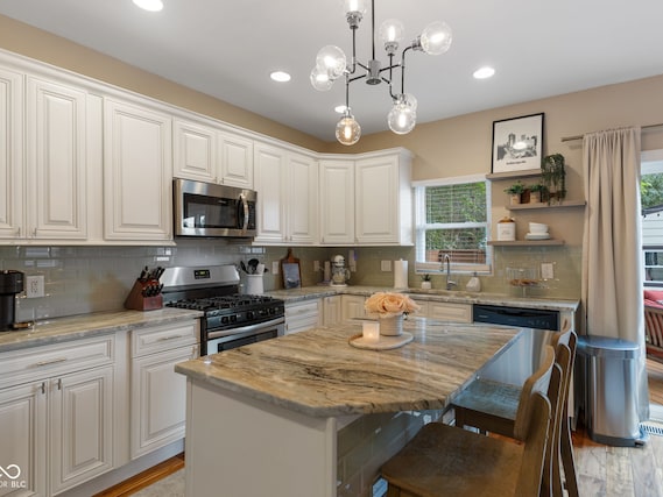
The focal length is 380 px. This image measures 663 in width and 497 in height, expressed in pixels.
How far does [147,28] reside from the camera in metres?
2.41

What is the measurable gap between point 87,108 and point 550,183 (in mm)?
3582

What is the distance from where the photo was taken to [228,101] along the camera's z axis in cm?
359

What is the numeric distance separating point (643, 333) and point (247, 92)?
12.5 ft

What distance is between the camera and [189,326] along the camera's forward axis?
2.62m

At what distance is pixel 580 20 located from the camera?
2239mm

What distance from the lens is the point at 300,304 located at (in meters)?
3.53

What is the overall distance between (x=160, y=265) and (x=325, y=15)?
2176 mm

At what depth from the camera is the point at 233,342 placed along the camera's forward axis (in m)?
2.84

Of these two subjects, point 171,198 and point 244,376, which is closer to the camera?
point 244,376

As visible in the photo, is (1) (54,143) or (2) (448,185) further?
(2) (448,185)

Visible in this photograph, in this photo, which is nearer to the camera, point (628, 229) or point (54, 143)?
point (54, 143)

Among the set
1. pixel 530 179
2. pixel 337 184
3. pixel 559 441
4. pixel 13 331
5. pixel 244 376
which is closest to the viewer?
pixel 244 376

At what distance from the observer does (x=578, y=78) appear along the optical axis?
3009 mm

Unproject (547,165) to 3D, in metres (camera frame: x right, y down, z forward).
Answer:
(1.90, -0.73, 3.26)

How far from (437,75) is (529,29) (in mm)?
754

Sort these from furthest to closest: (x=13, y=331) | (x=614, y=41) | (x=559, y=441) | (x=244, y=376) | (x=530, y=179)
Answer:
(x=530, y=179), (x=614, y=41), (x=13, y=331), (x=559, y=441), (x=244, y=376)

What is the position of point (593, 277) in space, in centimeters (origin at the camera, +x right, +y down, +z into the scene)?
(215, 24, 302)

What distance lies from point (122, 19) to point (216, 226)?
1476 mm

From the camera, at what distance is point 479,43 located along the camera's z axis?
2506mm

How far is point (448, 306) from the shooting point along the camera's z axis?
3.34 meters

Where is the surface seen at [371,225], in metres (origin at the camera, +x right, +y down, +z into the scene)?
(0.43, -0.25, 4.08)

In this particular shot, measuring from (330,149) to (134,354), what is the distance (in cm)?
339
